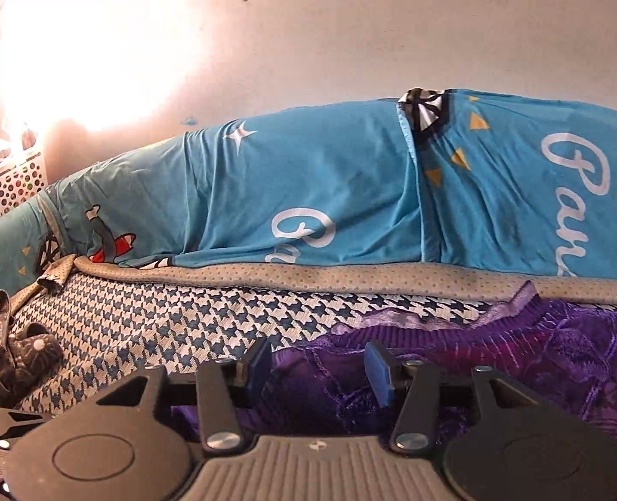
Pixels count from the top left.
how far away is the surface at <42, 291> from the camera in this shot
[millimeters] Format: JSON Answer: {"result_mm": 439}
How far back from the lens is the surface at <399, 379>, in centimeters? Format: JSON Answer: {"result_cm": 8.9}
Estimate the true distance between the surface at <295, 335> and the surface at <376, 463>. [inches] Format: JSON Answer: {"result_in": 8.8}
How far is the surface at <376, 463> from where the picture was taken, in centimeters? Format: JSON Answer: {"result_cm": 4.7}
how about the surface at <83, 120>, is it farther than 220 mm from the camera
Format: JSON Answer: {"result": true}
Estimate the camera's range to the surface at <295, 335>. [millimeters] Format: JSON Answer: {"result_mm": 267}
